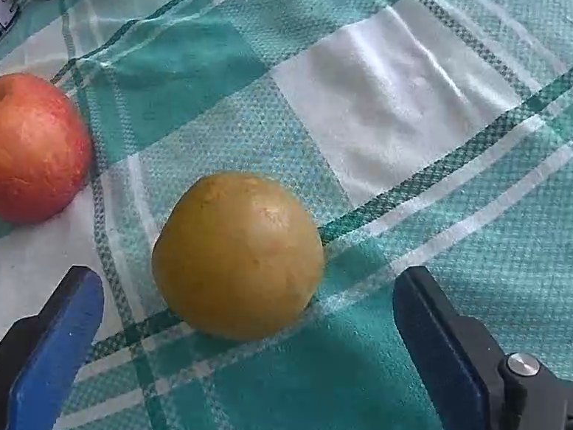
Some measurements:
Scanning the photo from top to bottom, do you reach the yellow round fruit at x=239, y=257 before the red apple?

no

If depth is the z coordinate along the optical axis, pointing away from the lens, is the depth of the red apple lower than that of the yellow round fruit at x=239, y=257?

no

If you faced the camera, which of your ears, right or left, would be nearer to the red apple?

right

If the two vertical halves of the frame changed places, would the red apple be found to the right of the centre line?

yes

